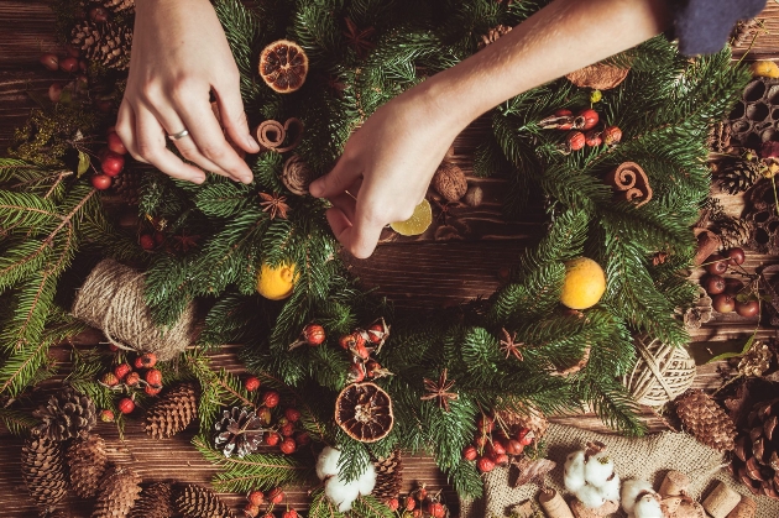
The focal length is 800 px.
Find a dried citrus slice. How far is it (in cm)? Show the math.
Position in the image: (283, 66)
Endpoints: (278, 40), (288, 93)
Size in pixels = sqrt((288 - 278)^2 + (93 - 40)^2) = 54 px
Real size: about 4.2 cm
Depth = focal length * real size / size in pixels = 800 * 4.2 / 54 = 62.2 cm
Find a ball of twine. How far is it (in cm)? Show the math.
Position in the image: (129, 312)
Endpoints: (84, 282), (183, 350)
Size in pixels = sqrt((183 - 84)^2 + (350 - 282)^2) = 120 px
Real size: about 9.9 cm
Depth = focal length * real size / size in pixels = 800 * 9.9 / 120 = 66.0 cm
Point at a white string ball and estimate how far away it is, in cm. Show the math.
Position in the image: (659, 372)
Endpoints: (633, 397), (684, 348)
Size in pixels = sqrt((684 - 633)^2 + (397 - 348)^2) = 71 px
Real size: about 6.2 cm
Depth = focal length * real size / size in pixels = 800 * 6.2 / 71 = 69.9 cm
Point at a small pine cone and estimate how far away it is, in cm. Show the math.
Position in the image: (87, 465)
Endpoints: (83, 497), (90, 435)
Size in pixels = sqrt((90 - 83)^2 + (497 - 435)^2) = 62 px
Real size: about 5.6 cm
Depth = focal length * real size / size in pixels = 800 * 5.6 / 62 = 72.3 cm
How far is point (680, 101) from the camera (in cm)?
60.9
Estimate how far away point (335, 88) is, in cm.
62.7
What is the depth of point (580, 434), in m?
0.739
